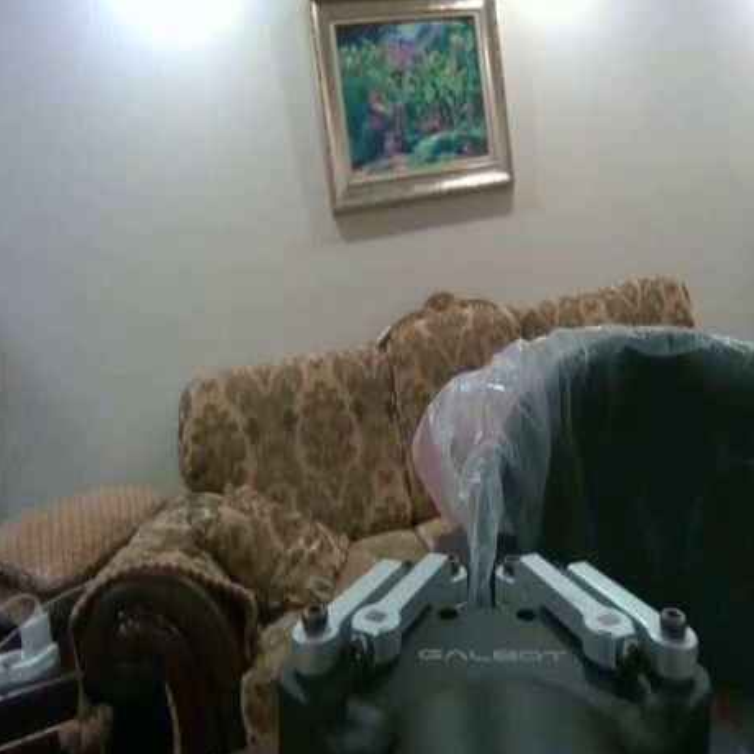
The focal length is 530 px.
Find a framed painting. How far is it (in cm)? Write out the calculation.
Location: (410, 66)
Opposite edges: (322, 102), (502, 83)
Size in pixels = √((502 − 322)² + (102 − 83)²) = 181 px
Physical size ≈ 76.8 cm
Distance from the camera = focal length × physical size / size in pixels = 530 × 76.8 / 181 = 224.9 cm
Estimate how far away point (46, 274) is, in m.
1.904
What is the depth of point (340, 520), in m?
1.789
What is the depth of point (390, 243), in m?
2.222
